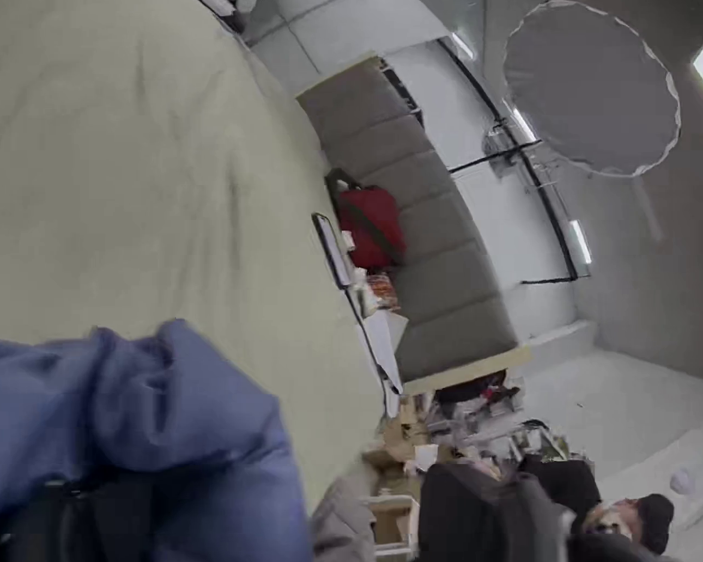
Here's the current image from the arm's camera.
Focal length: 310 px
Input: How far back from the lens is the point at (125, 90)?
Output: 19.7 cm
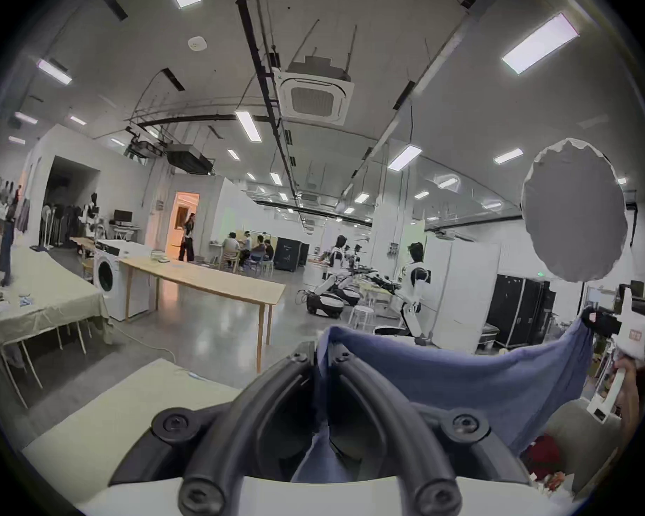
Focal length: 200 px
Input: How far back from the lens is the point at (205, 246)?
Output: 591.2 cm
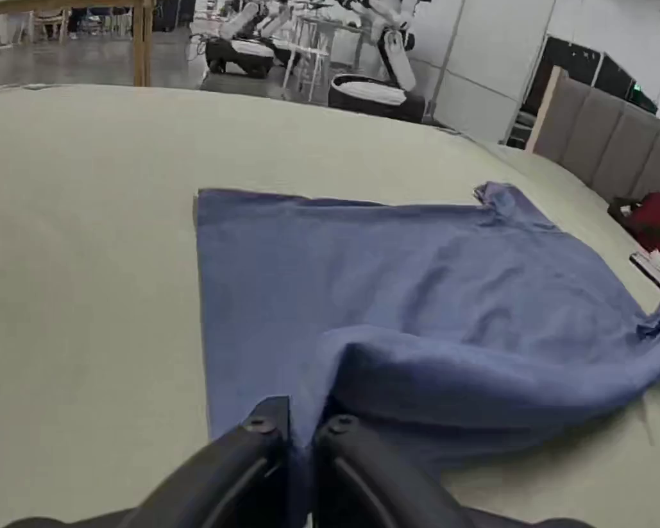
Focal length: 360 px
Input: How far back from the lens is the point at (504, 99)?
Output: 259.5 cm
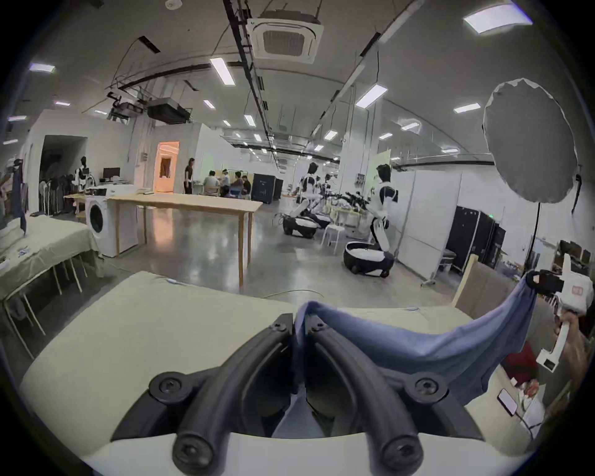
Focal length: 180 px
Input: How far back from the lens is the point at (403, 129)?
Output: 571.8 cm
